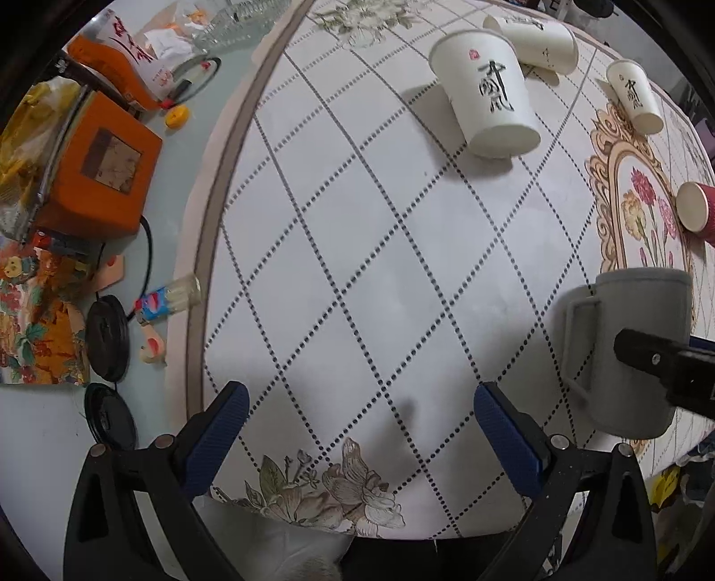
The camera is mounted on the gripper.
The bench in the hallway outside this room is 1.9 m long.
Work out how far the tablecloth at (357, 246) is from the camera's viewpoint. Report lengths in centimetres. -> approximately 17.4 centimetres
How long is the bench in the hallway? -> 1.9 m
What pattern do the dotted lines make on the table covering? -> The dotted lines cross to make a diamond-shaped grid.
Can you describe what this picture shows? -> A robot gripper reaches over a table with a patterned white covering, where there are paper cups and a grey mug, with assorted items off to the left.
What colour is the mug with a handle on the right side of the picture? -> The mug is grey.
